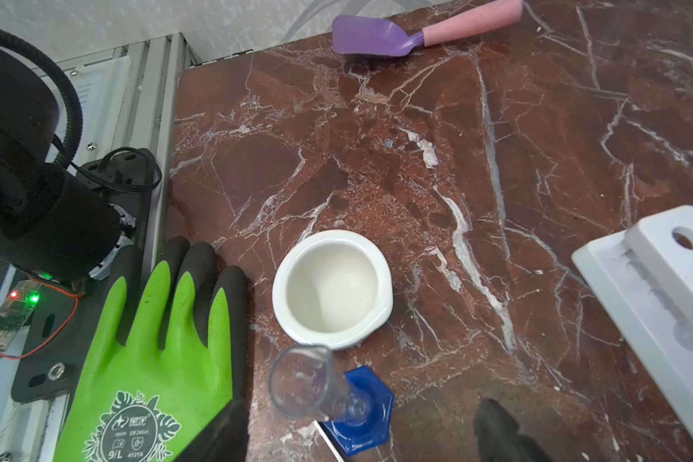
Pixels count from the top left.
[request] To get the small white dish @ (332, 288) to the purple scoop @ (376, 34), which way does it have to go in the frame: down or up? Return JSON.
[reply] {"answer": "up"}
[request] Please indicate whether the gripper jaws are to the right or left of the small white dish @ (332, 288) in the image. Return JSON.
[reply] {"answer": "right"}
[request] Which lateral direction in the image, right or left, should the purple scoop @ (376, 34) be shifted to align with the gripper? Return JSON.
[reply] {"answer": "left"}
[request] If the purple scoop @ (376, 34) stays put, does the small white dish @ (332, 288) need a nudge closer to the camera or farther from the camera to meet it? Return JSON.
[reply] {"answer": "farther"}
